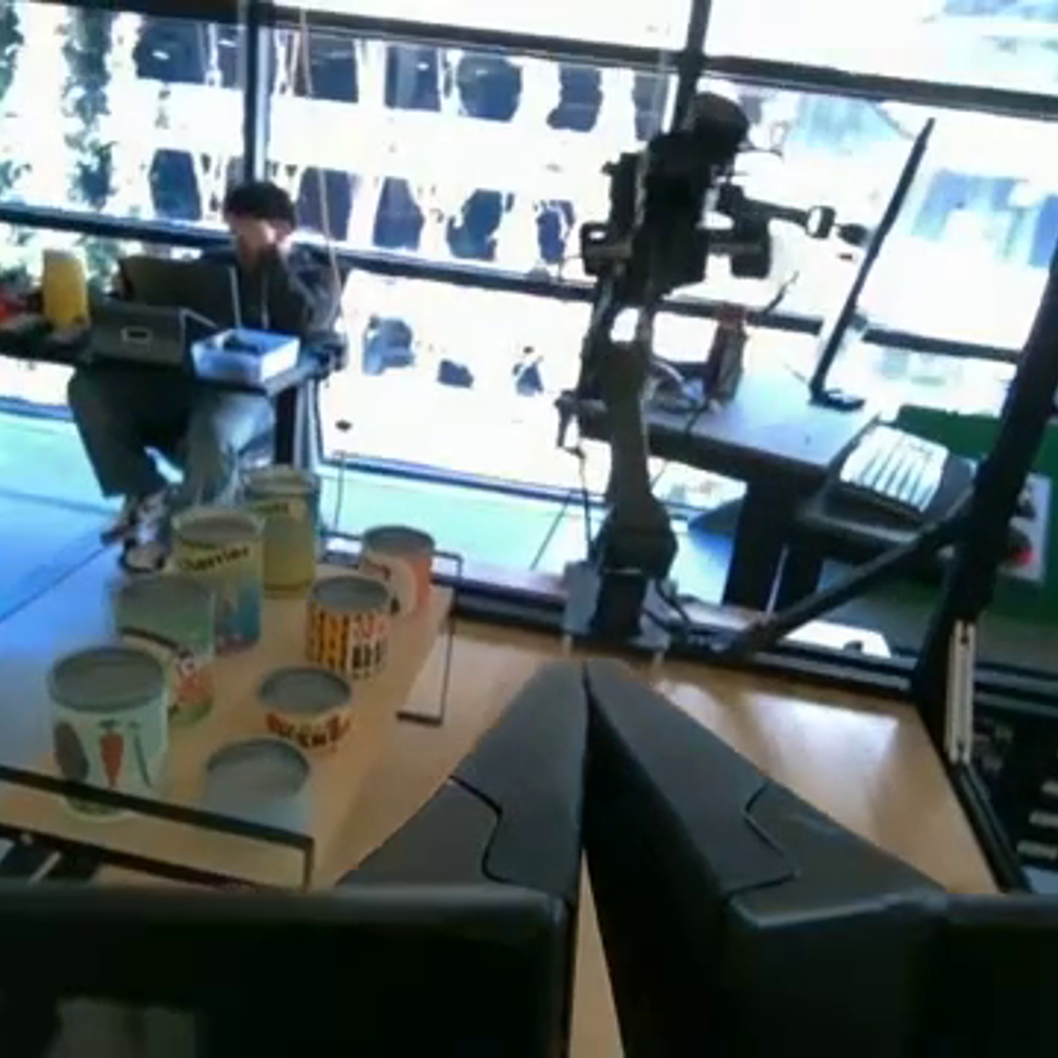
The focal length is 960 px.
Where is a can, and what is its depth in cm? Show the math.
Pixel: (107, 686)
Endpoints: (107, 648), (107, 789)
Size in pixels = 789 − 648 = 141 px
Real size ≈ 8.0 cm
Depth = focal length × real size ÷ size in pixels = 960 × 8.0 ÷ 141 = 54.5 cm
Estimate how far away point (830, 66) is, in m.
3.257
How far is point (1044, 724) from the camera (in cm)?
106.4
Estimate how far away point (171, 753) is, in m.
0.611
